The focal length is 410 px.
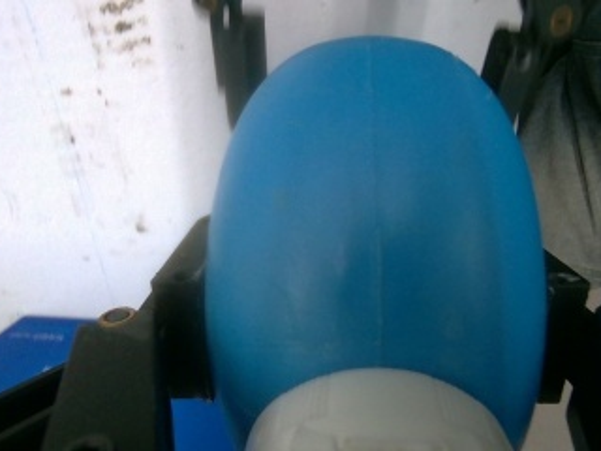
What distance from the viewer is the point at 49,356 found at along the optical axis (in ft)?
1.007

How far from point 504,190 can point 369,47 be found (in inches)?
1.48

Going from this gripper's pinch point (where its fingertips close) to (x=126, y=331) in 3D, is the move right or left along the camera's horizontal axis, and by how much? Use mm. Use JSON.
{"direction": "left", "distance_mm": 42}

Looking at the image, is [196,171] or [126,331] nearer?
[126,331]

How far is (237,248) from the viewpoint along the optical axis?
71 millimetres

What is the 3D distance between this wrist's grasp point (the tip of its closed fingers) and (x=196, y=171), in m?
0.195

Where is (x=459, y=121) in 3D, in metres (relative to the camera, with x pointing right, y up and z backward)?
(0.028, 0.018, -0.072)

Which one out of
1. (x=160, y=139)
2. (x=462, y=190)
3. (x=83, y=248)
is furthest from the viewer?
(x=83, y=248)

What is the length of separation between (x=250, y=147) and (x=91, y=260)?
29.8cm

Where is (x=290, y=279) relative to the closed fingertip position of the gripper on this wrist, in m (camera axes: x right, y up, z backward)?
(-0.014, -0.001, 0.046)

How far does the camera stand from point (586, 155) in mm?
350

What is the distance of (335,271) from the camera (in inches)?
2.60

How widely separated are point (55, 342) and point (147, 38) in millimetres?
237

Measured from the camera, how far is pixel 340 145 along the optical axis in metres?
0.070

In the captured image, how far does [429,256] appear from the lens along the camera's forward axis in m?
0.065

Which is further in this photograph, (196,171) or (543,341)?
(196,171)

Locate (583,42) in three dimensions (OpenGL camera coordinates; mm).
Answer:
(242, 156, -340)

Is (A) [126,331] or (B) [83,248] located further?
(B) [83,248]

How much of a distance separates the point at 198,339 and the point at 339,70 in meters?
0.058

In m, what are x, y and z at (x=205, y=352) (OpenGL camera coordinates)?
(-0.018, -0.025, -0.079)

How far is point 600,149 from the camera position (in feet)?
1.124

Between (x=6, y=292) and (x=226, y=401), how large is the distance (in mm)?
367

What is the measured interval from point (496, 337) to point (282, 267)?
37mm

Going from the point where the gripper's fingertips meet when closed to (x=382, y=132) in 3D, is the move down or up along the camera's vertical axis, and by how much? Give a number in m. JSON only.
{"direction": "up", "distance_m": 0.024}

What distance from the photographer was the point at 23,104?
281 millimetres

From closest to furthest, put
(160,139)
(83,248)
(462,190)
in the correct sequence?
(462,190), (160,139), (83,248)

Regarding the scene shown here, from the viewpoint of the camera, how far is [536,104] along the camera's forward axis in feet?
1.245
